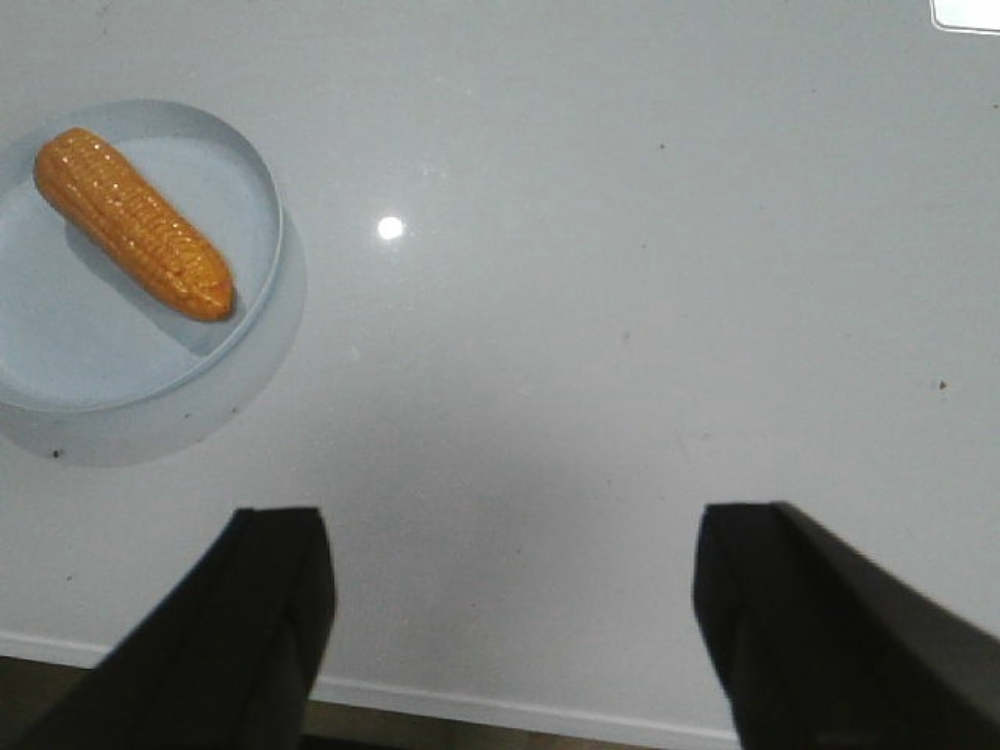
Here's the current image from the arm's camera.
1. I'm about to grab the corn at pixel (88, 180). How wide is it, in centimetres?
~3.9 centimetres
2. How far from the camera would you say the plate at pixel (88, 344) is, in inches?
~15.8 inches
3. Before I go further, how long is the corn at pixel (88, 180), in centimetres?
~12.8 centimetres
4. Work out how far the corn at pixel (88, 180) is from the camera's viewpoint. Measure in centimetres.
~38.7 centimetres
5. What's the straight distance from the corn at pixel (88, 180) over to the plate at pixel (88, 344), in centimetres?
~8.3 centimetres
